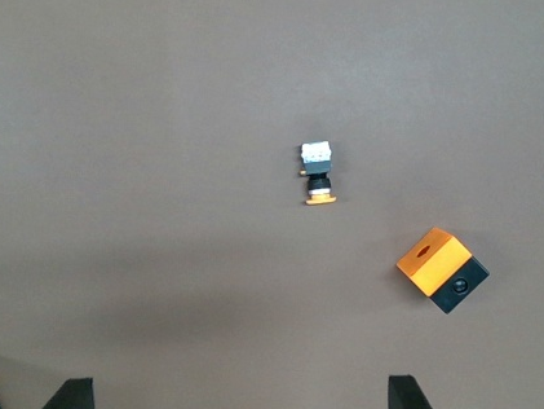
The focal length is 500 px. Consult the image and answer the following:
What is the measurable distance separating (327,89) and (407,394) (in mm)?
539

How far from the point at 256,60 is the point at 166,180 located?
19.3 centimetres

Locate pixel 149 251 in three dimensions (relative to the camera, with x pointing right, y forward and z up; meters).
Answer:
(-0.163, 0.663, -0.062)

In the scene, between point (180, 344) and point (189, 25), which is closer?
point (189, 25)

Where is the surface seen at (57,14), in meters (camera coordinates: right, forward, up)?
(-0.272, 0.630, 0.240)

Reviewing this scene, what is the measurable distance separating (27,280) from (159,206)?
0.206 metres

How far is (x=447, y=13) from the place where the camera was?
0.624 metres

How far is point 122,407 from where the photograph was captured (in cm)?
68.8

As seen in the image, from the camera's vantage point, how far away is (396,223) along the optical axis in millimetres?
655

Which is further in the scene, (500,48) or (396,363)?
(396,363)

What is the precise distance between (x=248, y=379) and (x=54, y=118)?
43.1cm

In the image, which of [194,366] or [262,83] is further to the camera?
[194,366]

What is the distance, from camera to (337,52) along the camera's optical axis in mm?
631

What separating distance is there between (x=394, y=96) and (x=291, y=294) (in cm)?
29.0

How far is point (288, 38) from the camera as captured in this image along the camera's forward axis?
630 mm

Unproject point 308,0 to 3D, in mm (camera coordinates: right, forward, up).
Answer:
(45, 624, 255)

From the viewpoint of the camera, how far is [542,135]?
640mm

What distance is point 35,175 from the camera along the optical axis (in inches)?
25.74

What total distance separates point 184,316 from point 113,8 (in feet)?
1.340

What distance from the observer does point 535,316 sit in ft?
2.190

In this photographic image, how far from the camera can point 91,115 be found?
64.5 centimetres
